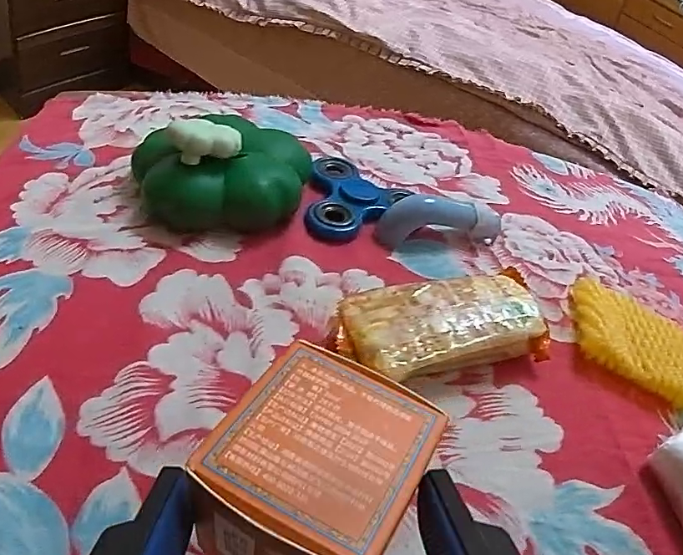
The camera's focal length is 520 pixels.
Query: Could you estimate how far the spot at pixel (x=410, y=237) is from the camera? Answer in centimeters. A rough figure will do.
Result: It's roughly 27 cm from the lens.
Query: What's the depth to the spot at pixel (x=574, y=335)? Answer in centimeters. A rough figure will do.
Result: 24 cm or so.
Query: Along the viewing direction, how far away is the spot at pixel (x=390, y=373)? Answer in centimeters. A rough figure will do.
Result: Roughly 18 cm.
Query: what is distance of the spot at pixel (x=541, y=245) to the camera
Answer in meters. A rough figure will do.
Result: The depth is 0.30 m.
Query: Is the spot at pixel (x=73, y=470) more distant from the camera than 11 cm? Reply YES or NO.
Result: YES.
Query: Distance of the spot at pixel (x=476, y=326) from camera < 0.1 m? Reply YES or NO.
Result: NO.
